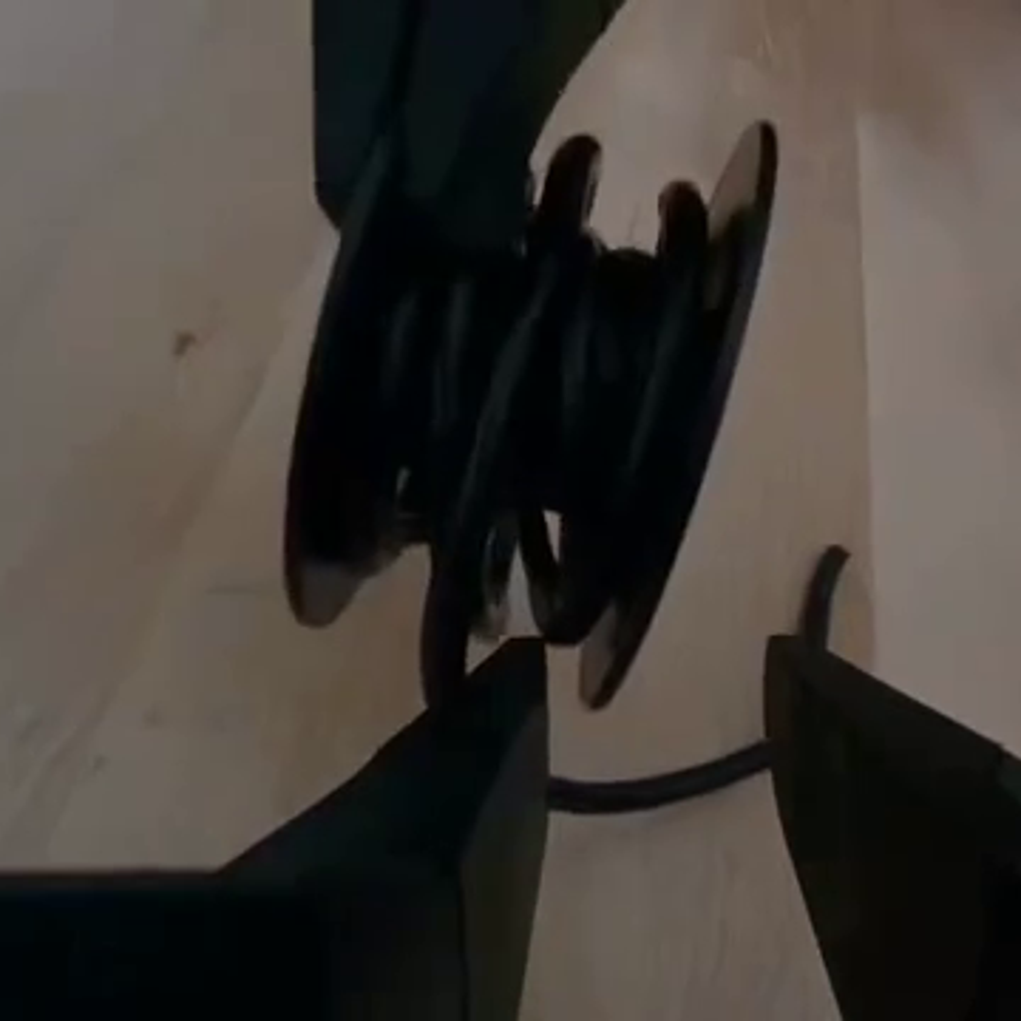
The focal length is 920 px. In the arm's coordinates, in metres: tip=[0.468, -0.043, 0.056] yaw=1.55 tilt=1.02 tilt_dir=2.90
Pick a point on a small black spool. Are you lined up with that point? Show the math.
Small black spool: at (514, 426)
Where the gripper would land if lowered vertically: (541, 806)
Offset right in the picture ≈ -0.024 m
Offset up in the picture ≈ 0.014 m
Picture right, in the arm's axes = (cos(yaw), sin(yaw)) = (cos(1.55), sin(1.55)) = (0.021, 1.000)
Picture up, in the arm's axes = (-sin(yaw), cos(yaw)) = (-1.000, 0.021)
Move = offset right × picture right + offset up × picture up = -0.024 × (0.021, 1.000) + 0.014 × (-1.000, 0.021) = (-0.015, -0.024) m
New position = tip + move = (0.468, -0.043) + (-0.015, -0.024) = (0.453, -0.067) m
Length of the move = √((-0.015)² + (-0.024)²) = 0.028 m
Lined up (within 0.02 m)? 0.028 ≥ 0.02, so no
